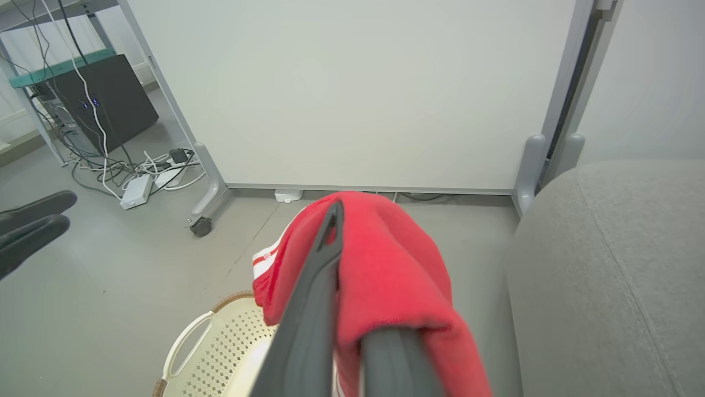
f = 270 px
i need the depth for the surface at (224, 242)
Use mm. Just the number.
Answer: 837
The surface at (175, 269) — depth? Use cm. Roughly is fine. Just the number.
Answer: 78
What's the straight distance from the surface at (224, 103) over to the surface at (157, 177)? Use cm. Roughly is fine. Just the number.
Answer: 73
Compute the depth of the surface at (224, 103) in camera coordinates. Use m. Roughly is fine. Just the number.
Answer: 0.75
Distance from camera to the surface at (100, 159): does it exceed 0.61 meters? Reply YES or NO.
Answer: YES
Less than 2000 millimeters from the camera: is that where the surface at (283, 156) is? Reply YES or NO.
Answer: YES
